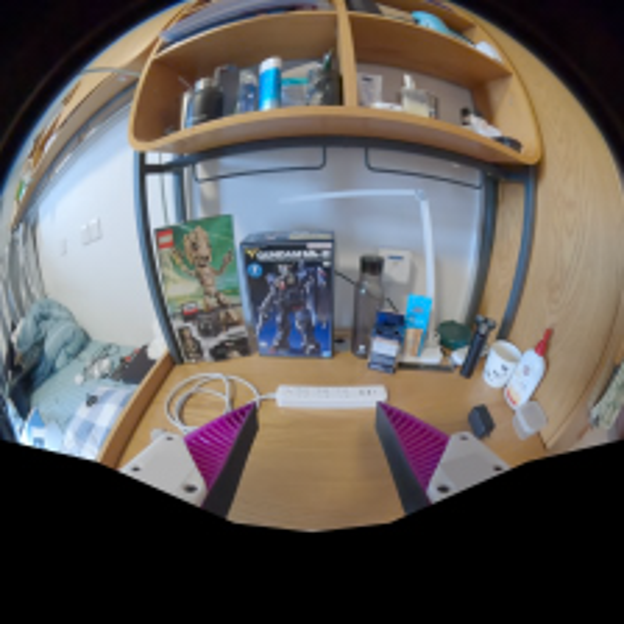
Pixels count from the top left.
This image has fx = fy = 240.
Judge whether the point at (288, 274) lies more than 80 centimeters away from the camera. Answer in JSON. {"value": false}
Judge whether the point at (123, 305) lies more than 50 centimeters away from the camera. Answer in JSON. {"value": true}
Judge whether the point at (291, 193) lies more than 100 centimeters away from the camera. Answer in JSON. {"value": false}
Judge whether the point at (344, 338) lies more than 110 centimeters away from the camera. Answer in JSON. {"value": false}
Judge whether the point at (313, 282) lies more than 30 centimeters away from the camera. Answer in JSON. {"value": true}
